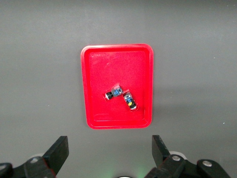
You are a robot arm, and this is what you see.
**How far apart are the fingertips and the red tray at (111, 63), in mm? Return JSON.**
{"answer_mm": 424}

